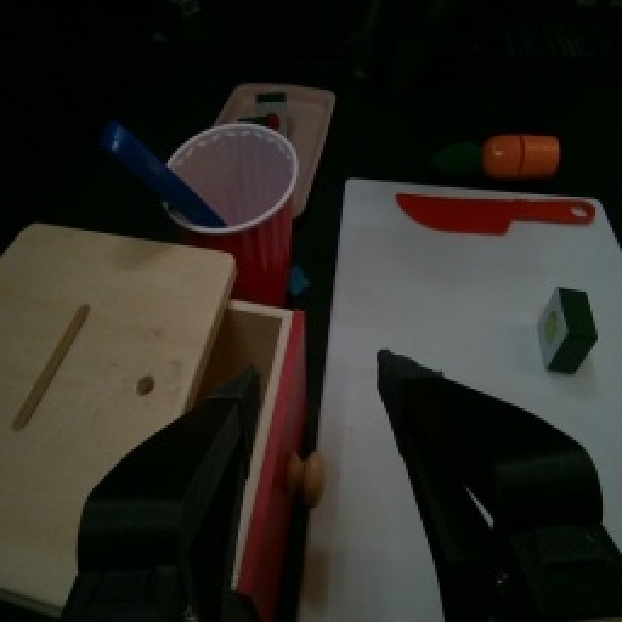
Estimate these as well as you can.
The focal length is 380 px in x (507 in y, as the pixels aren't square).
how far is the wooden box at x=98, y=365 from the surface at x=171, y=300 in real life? 3.9 centimeters
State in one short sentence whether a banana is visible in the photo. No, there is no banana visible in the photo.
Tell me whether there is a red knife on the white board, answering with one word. Yes
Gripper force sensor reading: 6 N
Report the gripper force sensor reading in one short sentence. The gripper force sensor reads 6 N.
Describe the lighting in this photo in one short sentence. The scene is dimly lit, with a very dark background.
